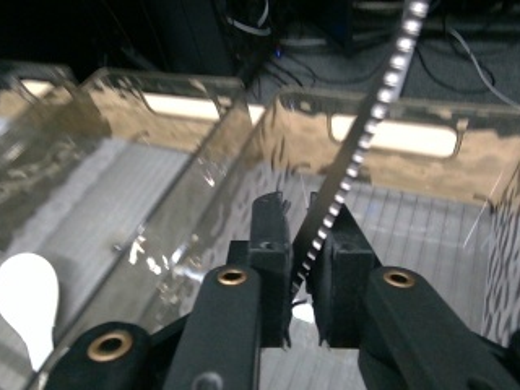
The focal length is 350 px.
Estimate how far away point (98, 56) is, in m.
1.32
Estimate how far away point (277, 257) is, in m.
0.07
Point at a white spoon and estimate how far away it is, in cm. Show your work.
Position in the image: (26, 283)
Opposite edges: (0, 312), (56, 312)
Apparent span = 56 - 0 = 56 px
Physical span ~ 4.1 cm
Depth = focal length * physical span / apparent span = 350 * 4.1 / 56 = 25.6 cm
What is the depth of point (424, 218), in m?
0.25
